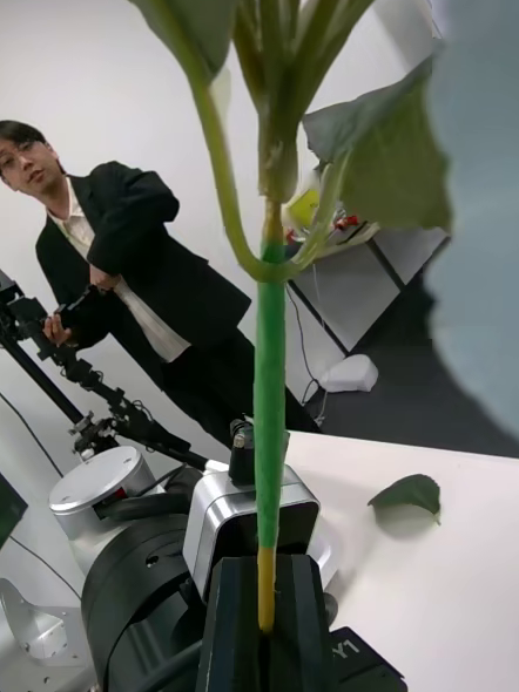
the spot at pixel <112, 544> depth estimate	0.26 m.
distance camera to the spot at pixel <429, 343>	2.30 m.
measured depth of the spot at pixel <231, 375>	1.32 m.
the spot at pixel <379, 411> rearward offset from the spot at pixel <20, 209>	0.28 m.
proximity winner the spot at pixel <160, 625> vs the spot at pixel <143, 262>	The spot at pixel <160, 625>.
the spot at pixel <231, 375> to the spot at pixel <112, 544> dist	1.06 m.
